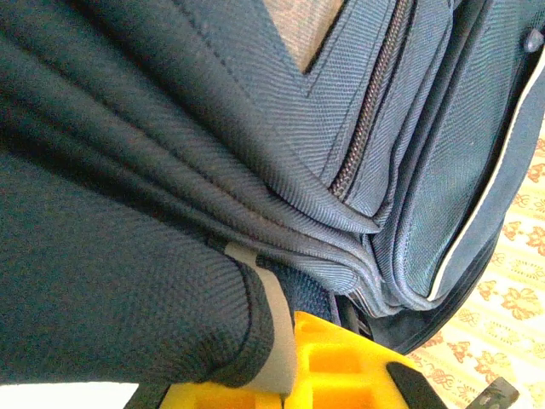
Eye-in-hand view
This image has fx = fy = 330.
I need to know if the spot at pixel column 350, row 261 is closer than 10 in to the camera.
yes
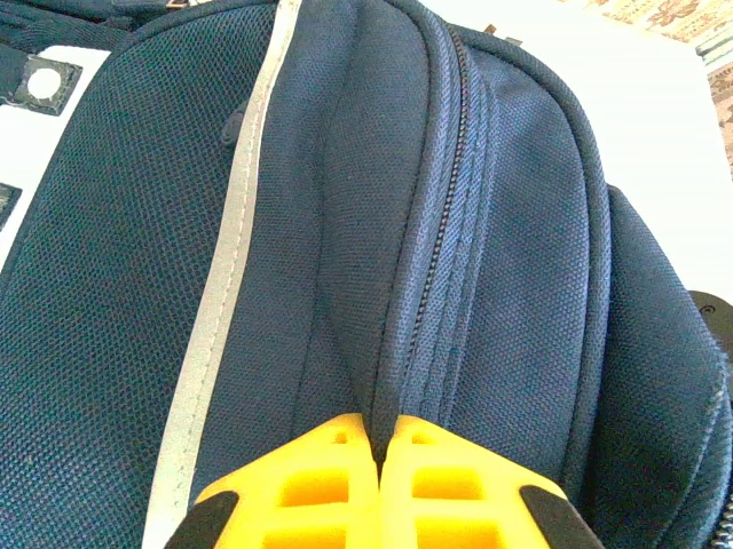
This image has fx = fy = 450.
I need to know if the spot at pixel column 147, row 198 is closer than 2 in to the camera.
no
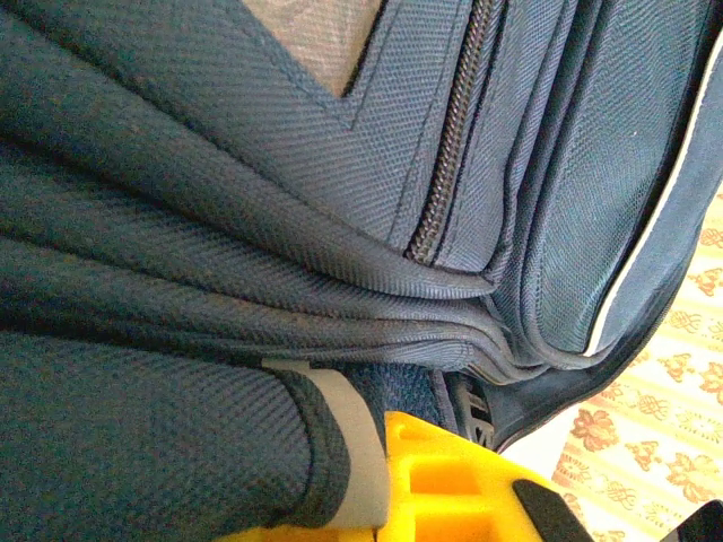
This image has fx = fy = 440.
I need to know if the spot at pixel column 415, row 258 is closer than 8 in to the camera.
yes
